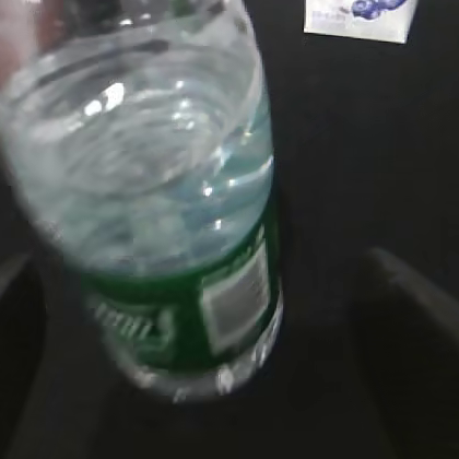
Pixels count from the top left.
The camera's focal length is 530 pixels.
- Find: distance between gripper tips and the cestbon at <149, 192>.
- approx. 1.2 inches
